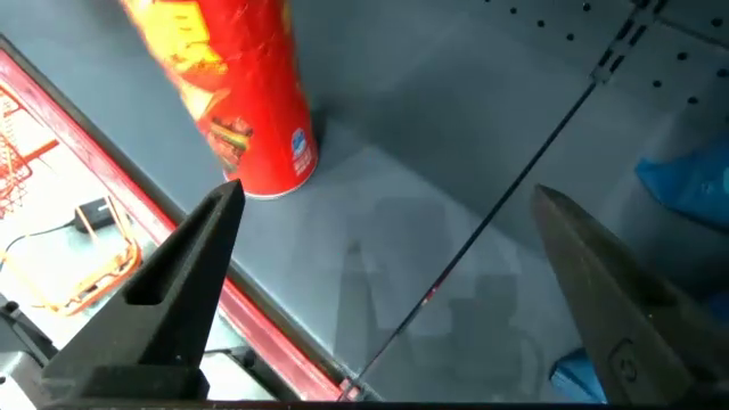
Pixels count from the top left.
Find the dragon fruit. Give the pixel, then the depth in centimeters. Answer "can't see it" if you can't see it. can't see it
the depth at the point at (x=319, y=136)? roughly 28.7 cm
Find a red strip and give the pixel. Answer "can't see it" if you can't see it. (x=149, y=205)
